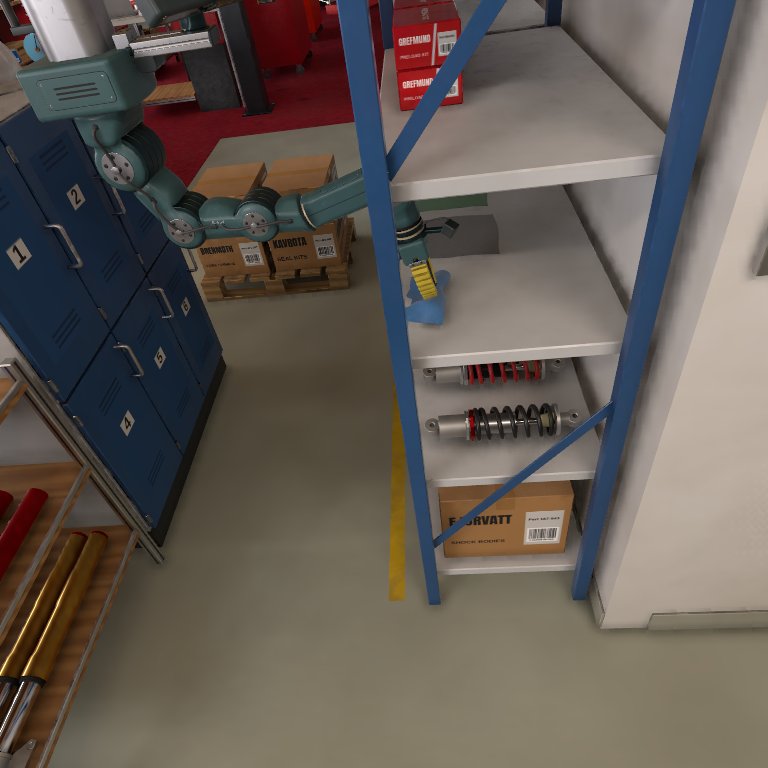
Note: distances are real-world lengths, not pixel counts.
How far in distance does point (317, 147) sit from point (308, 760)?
4.406 meters

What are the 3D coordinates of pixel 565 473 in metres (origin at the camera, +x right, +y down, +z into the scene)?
(0.418, 0.206, 1.280)

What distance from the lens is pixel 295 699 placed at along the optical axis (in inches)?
59.86

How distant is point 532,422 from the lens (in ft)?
4.417

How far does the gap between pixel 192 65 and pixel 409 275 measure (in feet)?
18.290

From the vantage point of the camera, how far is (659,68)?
90.5 centimetres

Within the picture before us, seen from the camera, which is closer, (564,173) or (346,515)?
(564,173)

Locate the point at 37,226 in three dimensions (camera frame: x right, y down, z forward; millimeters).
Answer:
(-881, -400, 1412)

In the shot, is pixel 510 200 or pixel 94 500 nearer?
pixel 510 200

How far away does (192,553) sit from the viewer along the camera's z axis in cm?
190.4

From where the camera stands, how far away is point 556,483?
1.427m

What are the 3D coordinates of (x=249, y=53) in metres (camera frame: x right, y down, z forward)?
(-1.265, -3.109, 5.229)

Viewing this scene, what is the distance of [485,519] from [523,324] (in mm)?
615

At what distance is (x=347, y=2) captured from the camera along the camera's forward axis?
2.117 ft

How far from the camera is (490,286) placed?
119.9 cm

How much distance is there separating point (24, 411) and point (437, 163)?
1.282 m

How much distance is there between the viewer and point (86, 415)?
1.550 meters

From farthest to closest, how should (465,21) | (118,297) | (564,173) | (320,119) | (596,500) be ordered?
(320,119)
(118,297)
(465,21)
(596,500)
(564,173)

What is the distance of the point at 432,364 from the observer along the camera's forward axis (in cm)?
106.5

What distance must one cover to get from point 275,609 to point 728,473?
1300 millimetres

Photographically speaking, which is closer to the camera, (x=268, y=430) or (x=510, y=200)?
(x=510, y=200)

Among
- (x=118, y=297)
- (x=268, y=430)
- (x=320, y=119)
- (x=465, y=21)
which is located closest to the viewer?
(x=465, y=21)

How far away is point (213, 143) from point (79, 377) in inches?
166.29
